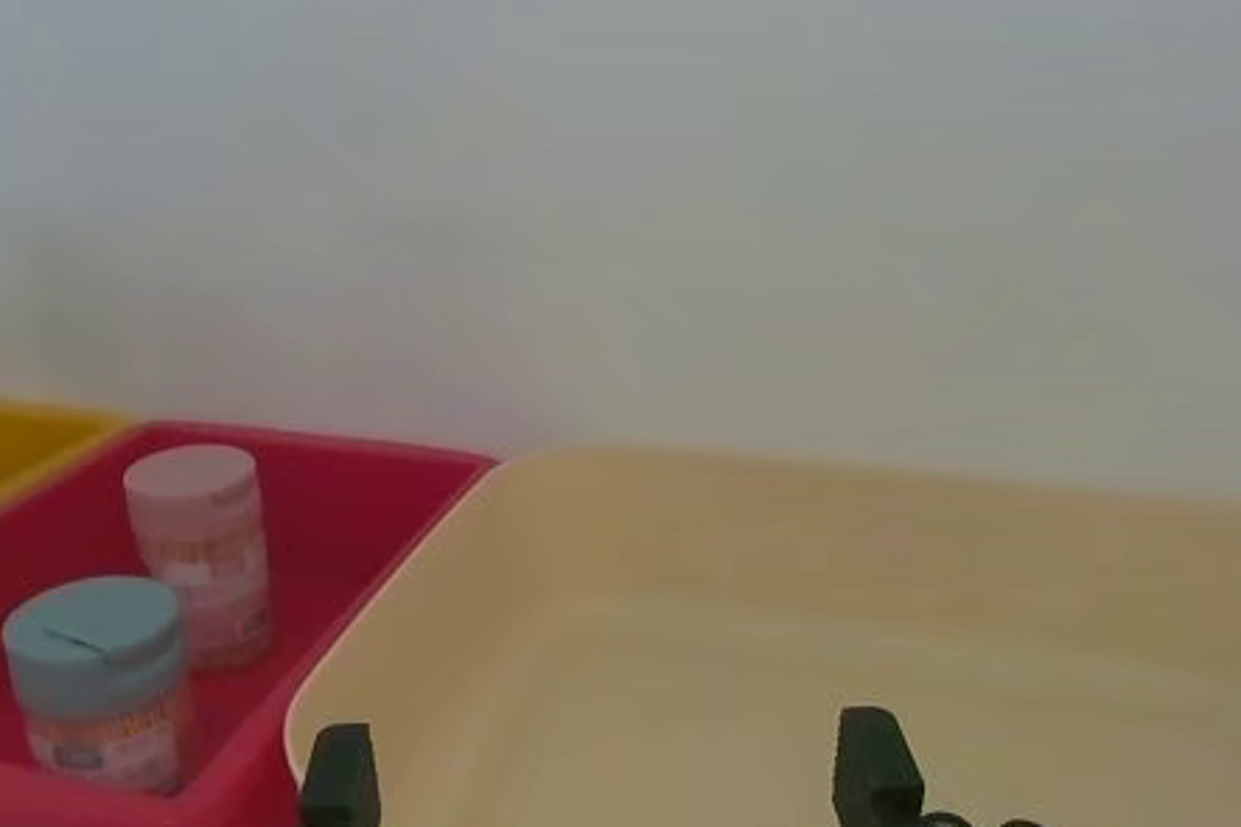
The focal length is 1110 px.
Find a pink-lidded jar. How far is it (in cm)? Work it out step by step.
Location: (194, 494)
Opposite edges: (185, 445), (217, 665)
Size in the image = sqrt((217 - 185)^2 + (665 - 445)^2) = 222 px
Actual size: about 8.7 cm
Depth = focal length * actual size / size in the image = 1110 * 8.7 / 222 = 43.5 cm
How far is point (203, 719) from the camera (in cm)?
41.2
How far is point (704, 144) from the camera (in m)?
0.410
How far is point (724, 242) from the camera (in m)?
0.424
